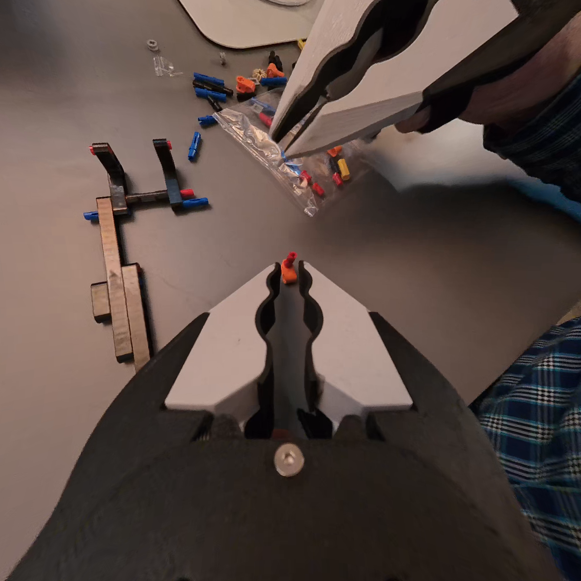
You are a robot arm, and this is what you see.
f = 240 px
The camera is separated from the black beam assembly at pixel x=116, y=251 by 5.6 in.
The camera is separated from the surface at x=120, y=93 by 7.3 in.
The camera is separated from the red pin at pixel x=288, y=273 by 6.3 in.
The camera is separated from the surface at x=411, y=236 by 7.9 in.
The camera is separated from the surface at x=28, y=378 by 4.8 in.
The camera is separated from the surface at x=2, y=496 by 4.2 in.
